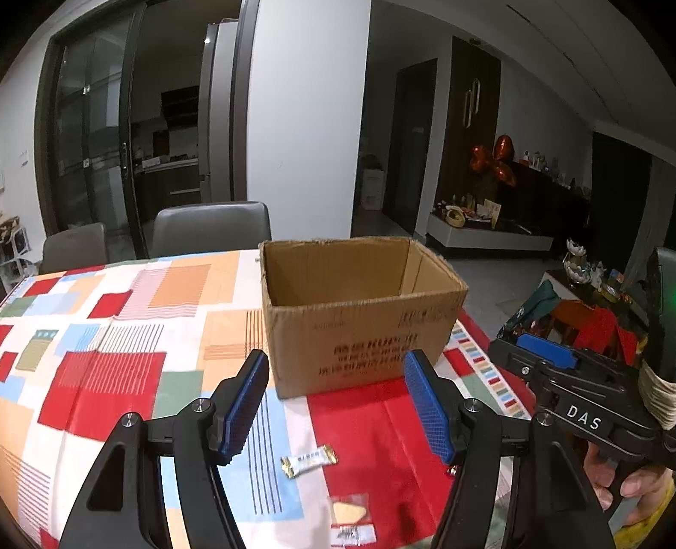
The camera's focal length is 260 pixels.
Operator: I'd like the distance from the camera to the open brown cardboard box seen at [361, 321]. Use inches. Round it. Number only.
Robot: 10
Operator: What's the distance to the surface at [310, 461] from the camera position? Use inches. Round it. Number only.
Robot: 9
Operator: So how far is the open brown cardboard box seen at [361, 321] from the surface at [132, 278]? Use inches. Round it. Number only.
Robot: 23
